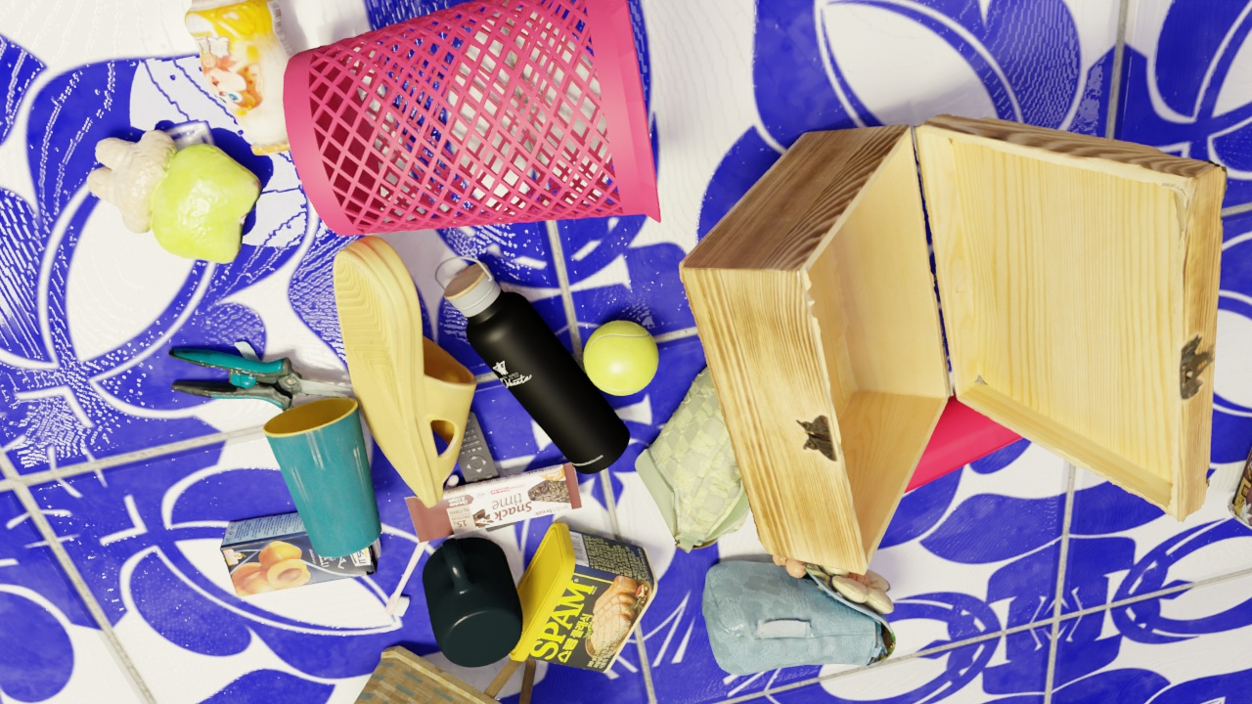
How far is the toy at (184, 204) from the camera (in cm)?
66.5
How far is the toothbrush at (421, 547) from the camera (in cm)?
87.3
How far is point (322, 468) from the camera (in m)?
0.72
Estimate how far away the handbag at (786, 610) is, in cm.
92.3
